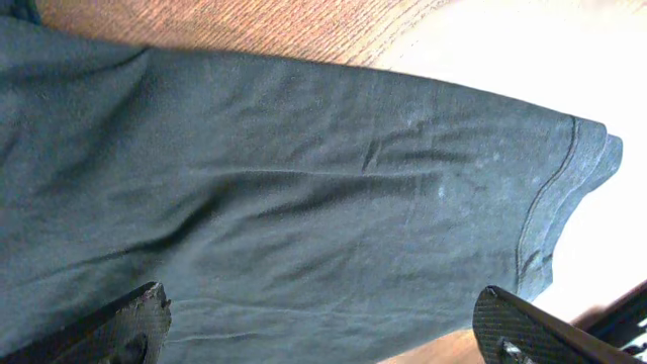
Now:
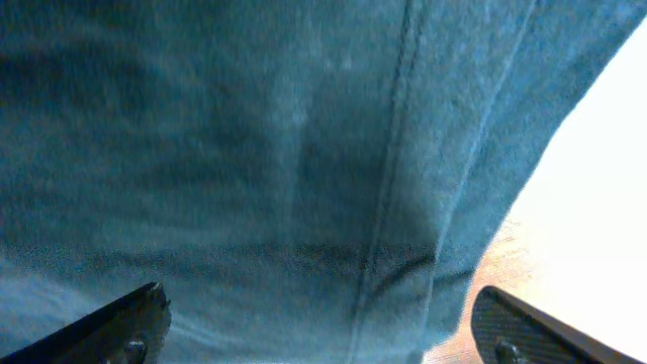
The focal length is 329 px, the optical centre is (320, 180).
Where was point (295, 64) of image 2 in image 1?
[420, 230]
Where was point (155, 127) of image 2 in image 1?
[360, 263]
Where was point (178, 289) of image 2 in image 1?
[349, 344]
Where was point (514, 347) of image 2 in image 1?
on the gripper
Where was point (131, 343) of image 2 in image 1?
on the gripper
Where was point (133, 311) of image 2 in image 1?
on the gripper
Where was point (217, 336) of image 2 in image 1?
out of view
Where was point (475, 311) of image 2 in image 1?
on the gripper
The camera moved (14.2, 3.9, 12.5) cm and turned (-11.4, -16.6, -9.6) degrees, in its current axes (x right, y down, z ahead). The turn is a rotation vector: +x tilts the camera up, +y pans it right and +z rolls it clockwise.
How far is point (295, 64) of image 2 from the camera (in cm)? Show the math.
In image 1: (420, 230)
Lens distortion: small
Without the rotation = (420, 230) rotated by (11.4, 16.6, 9.6) degrees = (529, 193)
Parallax in x = 529 - 295 = 234 px
Pixels from centre = 529 - 320 = 209 px
Depth = (focal length * move right - pixels from centre * move ahead) / parallax = (329 * 14.2 - 209 * 12.5) / 234 = (4671.8 - 2612.5) / 234 = 2059.3 / 234 = 8.8 cm
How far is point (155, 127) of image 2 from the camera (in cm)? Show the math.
In image 1: (360, 263)
Lens distortion: small
Without the rotation = (360, 263) rotated by (11.4, 16.6, 9.6) degrees = (450, 213)
Parallax in x = 450 - 155 = 295 px
Pixels from centre = 450 - 320 = 130 px
Depth = (focal length * move right - pixels from centre * move ahead) / parallax = (329 * 14.2 - 130 * 12.5) / 295 = (4671.8 - 1625) / 295 = 3046.8 / 295 = 10.3 cm
